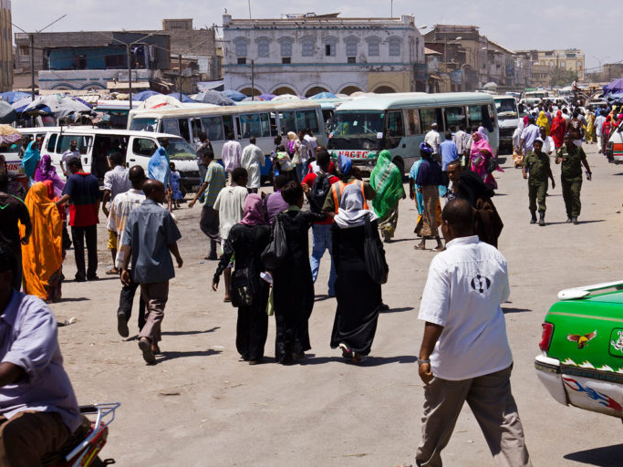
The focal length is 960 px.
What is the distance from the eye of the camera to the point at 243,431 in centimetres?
681

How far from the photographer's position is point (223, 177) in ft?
47.2

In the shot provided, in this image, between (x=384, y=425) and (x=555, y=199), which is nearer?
(x=384, y=425)

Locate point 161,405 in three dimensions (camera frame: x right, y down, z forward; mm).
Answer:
(-1174, 1349, 7571)

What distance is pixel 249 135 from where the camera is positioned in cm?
3043

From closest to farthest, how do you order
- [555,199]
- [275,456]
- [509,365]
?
[509,365] → [275,456] → [555,199]

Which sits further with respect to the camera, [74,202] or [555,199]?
[555,199]

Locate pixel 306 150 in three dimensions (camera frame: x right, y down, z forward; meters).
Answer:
(-0.15, -2.25, 26.28)

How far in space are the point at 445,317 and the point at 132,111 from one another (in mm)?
25522

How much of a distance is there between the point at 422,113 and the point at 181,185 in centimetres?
798

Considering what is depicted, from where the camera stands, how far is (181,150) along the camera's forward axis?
26.0 metres

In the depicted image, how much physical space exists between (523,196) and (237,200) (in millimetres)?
13712

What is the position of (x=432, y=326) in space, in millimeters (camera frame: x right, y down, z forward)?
(627, 483, 4978)

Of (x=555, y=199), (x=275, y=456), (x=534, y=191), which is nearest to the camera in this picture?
(x=275, y=456)

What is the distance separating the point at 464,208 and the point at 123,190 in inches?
414

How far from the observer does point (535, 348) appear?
8.97m

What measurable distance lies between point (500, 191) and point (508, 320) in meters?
15.5

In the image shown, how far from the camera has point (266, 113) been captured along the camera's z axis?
30.9m

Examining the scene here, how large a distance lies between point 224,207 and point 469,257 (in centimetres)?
673

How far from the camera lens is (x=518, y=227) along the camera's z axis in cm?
1831

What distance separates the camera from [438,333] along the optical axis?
4.99 metres

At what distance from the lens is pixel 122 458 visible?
20.6ft

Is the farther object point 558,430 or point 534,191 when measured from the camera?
point 534,191
